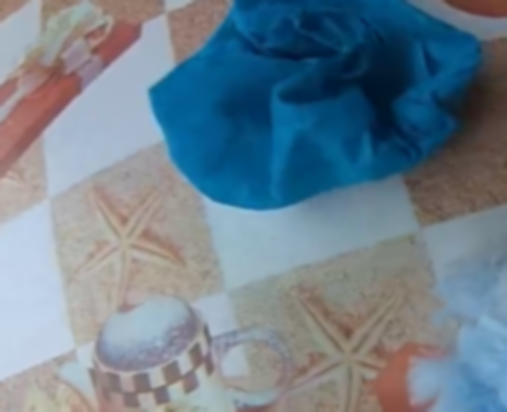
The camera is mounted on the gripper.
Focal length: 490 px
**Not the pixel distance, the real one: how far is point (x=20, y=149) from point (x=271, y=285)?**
129 mm

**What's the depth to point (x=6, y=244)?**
184 mm

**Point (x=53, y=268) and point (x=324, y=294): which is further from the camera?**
point (x=53, y=268)

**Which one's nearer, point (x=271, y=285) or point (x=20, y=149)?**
point (x=271, y=285)

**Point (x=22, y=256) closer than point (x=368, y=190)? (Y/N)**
N

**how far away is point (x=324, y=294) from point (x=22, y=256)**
121 mm

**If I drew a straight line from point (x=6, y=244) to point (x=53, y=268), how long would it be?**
31 mm

